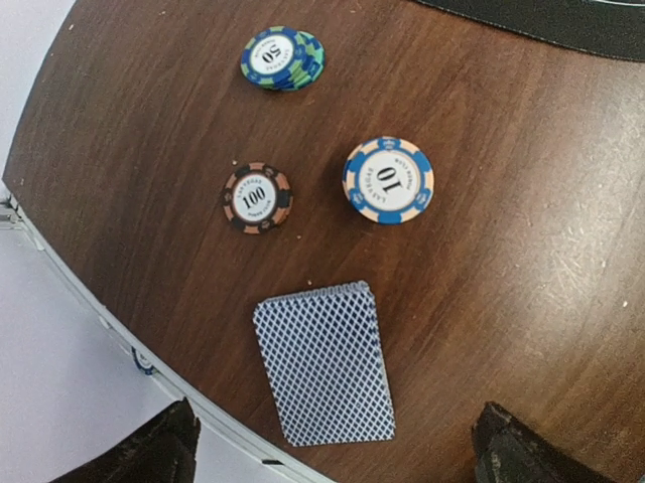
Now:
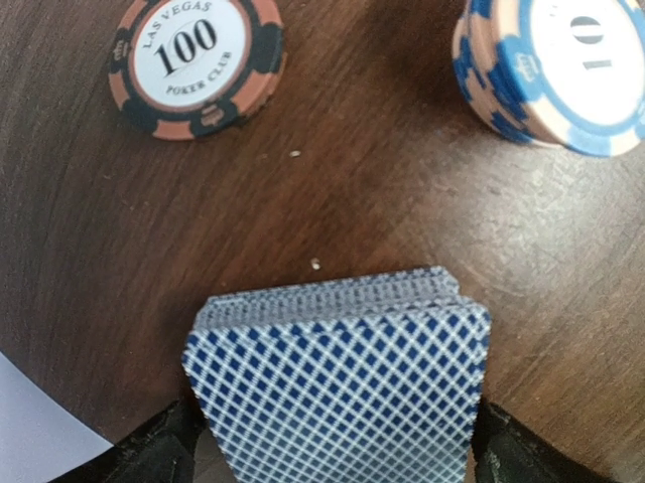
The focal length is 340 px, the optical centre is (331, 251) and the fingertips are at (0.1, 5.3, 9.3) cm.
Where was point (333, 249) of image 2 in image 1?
[316, 275]
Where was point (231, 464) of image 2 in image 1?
[268, 374]
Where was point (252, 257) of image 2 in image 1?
[284, 280]
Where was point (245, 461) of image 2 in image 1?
[275, 372]
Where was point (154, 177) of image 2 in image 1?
[243, 248]
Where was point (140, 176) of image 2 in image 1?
[237, 248]
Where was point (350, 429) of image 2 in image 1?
[320, 347]
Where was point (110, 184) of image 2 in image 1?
[223, 251]
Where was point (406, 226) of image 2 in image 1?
[345, 264]
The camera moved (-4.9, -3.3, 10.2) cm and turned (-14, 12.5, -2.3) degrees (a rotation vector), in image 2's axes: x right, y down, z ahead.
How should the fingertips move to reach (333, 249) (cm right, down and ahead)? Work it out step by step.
In image 1: (316, 275)
Lens distortion: small
Corrected for the turn = (316, 275) rotated by (14, -12.5, 2.3) degrees = (239, 188)
Disparity in x = 239 - 333 = -94 px
Pixels from centre = 239 - 331 = -92 px
Depth = (focal length × move right - pixels from centre × move ahead) / disparity = (340 × (-4.9) - (-92) × 10.2) / (-94) = (-1666 - (-938.4)) / (-94) = -727.6 / (-94) = 7.7 cm
Right of the camera = (x - centre x) × depth / focal length = (333 - 331) × 7.7 / 340 = 0.0 cm
Down from the camera = (y - centre y) × depth / focal length = (249 - 251) × 7.7 / 340 = 0.0 cm
From the fingertips = (right, down, depth) - fingertips = (0.0, 0.0, 7.7) - (0.1, 5.3, 9.3) = (-0.1, -5.3, -1.6) cm
Between the fingers? no
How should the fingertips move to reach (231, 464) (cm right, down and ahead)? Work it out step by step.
In image 1: (268, 374)
Lens distortion: too large to triangulate
Depth by eye ≈ 7.3 cm
Right of the camera ≈ -2.6 cm
Down from the camera ≈ 5.5 cm
From the fingertips = (right, down, depth) - fingertips = (-2.6, 5.5, 7.3) - (0.1, 5.3, 9.3) = (-2.7, 0.2, -2.0) cm
Between the fingers? maybe
